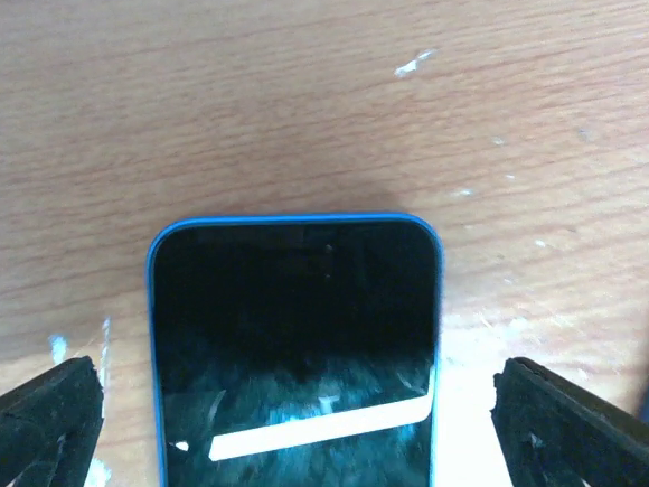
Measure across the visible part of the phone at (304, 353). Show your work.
True size ≈ 7.5 cm
Opposite edges: (152, 353), (438, 353)
Size in pixels = 438 − 152 = 286 px
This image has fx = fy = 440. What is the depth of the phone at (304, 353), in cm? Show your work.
Distance = focal length × true size / size in pixels = 440 × 7.5 / 286 = 11.5 cm
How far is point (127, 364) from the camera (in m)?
0.113
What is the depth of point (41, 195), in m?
0.106
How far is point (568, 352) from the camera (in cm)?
12.5
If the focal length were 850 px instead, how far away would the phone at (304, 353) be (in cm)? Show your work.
Distance = focal length × true size / size in pixels = 850 × 7.5 / 286 = 22.3 cm
